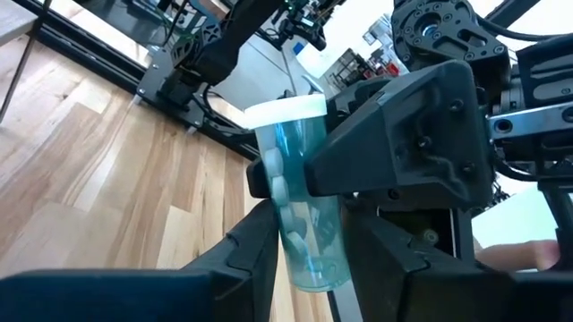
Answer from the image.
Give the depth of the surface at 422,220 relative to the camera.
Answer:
Roughly 13.7cm.
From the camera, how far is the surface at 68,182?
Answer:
Its depth is about 33.5cm.
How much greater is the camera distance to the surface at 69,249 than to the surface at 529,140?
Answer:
That's about 15.1cm.
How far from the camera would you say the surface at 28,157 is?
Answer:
Roughly 32.2cm from the viewpoint.
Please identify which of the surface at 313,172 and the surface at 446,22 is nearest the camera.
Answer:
That would be the surface at 313,172.
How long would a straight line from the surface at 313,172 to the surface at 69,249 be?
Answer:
Roughly 31.9cm.
